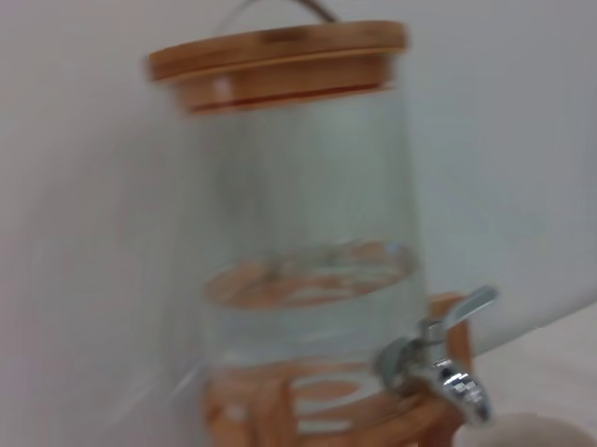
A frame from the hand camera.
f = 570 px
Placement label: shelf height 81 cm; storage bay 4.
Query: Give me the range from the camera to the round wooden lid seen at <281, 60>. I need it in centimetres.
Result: 27.9
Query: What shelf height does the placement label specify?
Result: The placement label specifies a shelf height of 81 cm.
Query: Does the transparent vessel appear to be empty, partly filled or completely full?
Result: Partly filled
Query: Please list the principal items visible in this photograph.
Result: Glass dispenser, wooden lid, metal tap, wooden stand
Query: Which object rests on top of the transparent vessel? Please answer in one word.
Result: Lid
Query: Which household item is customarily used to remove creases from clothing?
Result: A clothes iron
